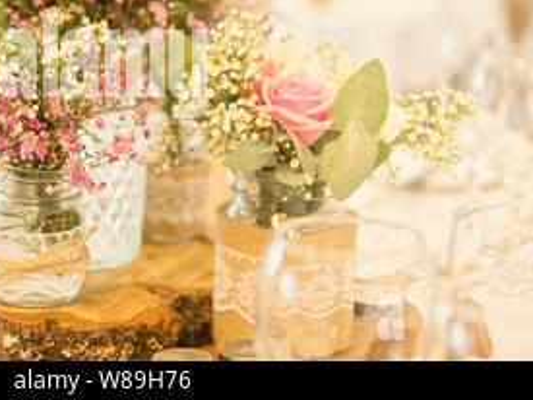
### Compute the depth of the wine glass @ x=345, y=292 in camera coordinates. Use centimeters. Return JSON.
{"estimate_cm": 81.2}

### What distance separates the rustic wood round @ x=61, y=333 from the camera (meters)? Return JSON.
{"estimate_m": 0.845}

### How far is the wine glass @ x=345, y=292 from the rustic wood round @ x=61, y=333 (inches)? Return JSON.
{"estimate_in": 5.9}

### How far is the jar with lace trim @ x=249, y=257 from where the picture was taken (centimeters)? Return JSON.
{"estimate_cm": 85.0}

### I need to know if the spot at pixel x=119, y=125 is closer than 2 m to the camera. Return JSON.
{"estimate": true}

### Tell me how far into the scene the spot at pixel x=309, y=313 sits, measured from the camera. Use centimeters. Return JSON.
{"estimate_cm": 78.8}

